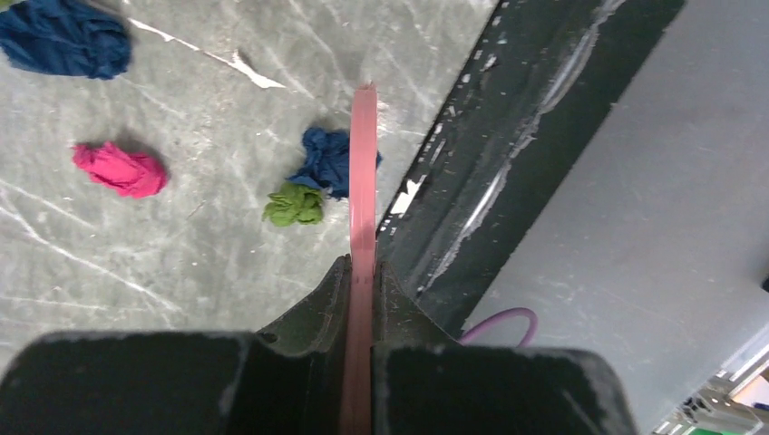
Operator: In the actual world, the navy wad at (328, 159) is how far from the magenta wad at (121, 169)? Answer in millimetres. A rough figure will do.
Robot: 126 mm
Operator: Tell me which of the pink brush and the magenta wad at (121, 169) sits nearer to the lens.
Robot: The pink brush
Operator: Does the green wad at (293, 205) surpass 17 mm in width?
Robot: Yep
